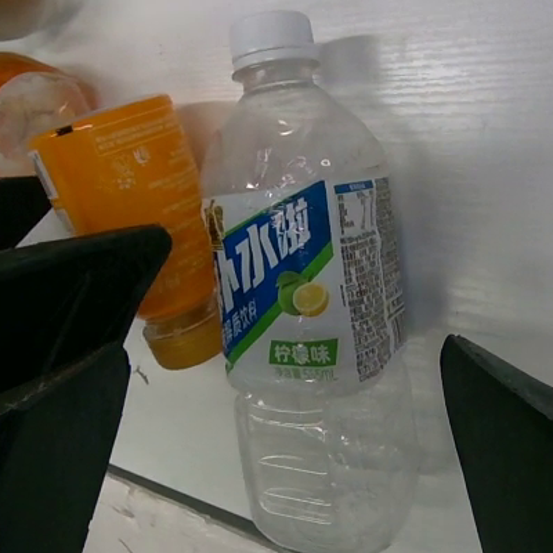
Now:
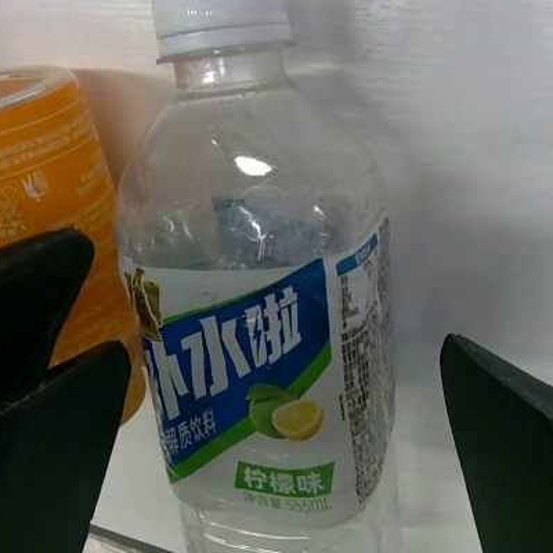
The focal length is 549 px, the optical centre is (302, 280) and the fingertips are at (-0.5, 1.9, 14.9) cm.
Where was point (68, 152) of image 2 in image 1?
[161, 136]
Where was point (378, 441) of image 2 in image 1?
[376, 337]
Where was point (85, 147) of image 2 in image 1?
[173, 134]
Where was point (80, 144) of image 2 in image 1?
[170, 132]
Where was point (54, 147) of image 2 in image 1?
[152, 131]
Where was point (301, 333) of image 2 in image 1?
[311, 231]
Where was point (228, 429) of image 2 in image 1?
[265, 313]
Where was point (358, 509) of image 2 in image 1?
[360, 387]
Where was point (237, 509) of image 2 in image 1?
[270, 384]
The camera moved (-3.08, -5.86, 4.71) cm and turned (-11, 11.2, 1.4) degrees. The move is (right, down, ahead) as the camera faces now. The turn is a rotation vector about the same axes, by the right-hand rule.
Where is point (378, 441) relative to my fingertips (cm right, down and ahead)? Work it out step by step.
In image 1: (376, 337)
Lens distortion: small
Without the rotation = (376, 337) rotated by (11, -11.2, -1.4) degrees = (268, 230)
Shift in y = 230 − 441 = -211 px
Pixels from centre = 230 − 280 = -50 px
Depth = (focal length × move down − pixels from centre × move ahead) ÷ shift = (549 × (-5.86) − (-50) × 4.71) ÷ (-211) = (-3217.14 − (-235.5)) ÷ (-211) = -2981.64 ÷ (-211) = 14.1 cm
Right of the camera = (x − centre x) × depth ÷ focal length = (378 − 302) × 14.1 ÷ 549 = 2.0 cm
Down from the camera = (y − centre y) × depth ÷ focal length = (441 − 280) × 14.1 ÷ 549 = 4.1 cm
From the fingertips = (right, down, depth) − fingertips = (2.0, 4.1, 14.1) − (-0.5, 1.9, 14.9) = (2.5, 2.2, -0.8) cm
Would the fingertips close on that exact spot? maybe
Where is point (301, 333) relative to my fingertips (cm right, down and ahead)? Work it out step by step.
In image 1: (311, 231)
Lens distortion: small
Without the rotation = (311, 231) rotated by (11, -11.2, -1.4) degrees = (198, 121)
Shift in y = 121 − 333 = -212 px
Pixels from centre = 121 − 280 = -159 px
Depth = (focal length × move down − pixels from centre × move ahead) ÷ shift = (549 × (-5.86) − (-159) × 4.71) ÷ (-212) = (-3217.14 − (-748.89)) ÷ (-212) = -2468.25 ÷ (-212) = 11.6 cm
Right of the camera = (x − centre x) × depth ÷ focal length = (301 − 302) × 11.6 ÷ 549 = 0.0 cm
Down from the camera = (y − centre y) × depth ÷ focal length = (333 − 280) × 11.6 ÷ 549 = 1.1 cm
From the fingertips = (right, down, depth) − fingertips = (0.0, 1.1, 11.6) − (-0.5, 1.9, 14.9) = (0.5, -0.8, -3.3) cm
Would the fingertips close on that exact spot? no
